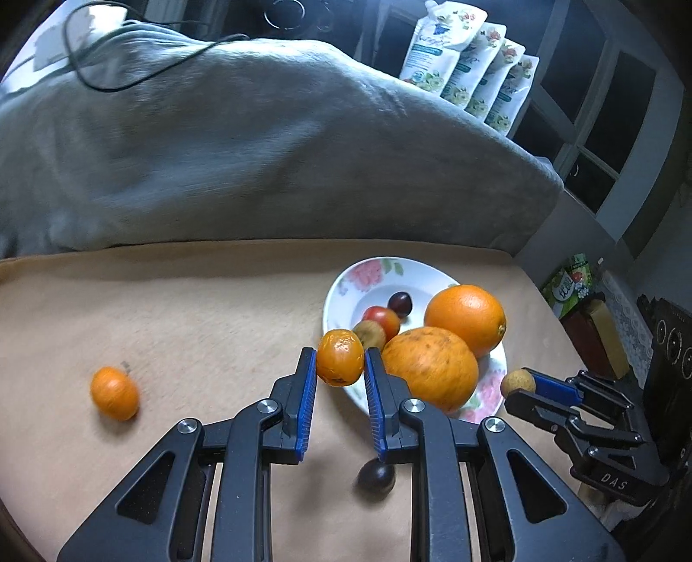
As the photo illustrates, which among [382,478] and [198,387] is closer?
[382,478]

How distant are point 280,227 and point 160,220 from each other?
10.6cm

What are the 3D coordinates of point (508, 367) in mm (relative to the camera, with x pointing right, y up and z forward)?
(189, -89, 246)

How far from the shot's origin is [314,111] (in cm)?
16.6

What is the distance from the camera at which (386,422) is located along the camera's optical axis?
0.072 m

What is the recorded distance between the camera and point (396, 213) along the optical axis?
27.1cm

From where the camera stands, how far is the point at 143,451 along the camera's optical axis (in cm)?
11.0

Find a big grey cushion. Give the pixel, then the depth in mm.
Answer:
[260, 143], 170 mm

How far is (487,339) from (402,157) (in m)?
0.174

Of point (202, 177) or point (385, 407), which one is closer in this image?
point (385, 407)

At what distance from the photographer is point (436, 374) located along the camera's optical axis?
0.144m

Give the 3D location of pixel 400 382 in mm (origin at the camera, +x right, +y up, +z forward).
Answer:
(22, -35, 92)

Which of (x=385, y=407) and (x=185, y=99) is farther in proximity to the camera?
(x=185, y=99)

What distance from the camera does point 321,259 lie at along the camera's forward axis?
257mm

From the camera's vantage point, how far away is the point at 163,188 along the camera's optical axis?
0.518 ft

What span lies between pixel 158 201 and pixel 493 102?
22.75 inches

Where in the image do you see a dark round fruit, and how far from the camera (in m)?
(376,476), 0.130 m

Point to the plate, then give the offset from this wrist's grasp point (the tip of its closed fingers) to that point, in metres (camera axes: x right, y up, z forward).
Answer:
[346, 281], offset (0.005, 0.040, 0.093)

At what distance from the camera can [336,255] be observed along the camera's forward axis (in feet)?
0.861

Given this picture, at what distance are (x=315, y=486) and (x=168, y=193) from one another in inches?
9.00
